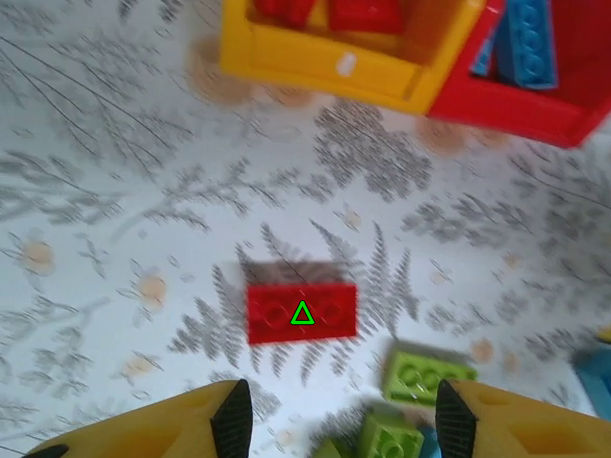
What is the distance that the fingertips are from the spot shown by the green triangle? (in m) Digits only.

0.139

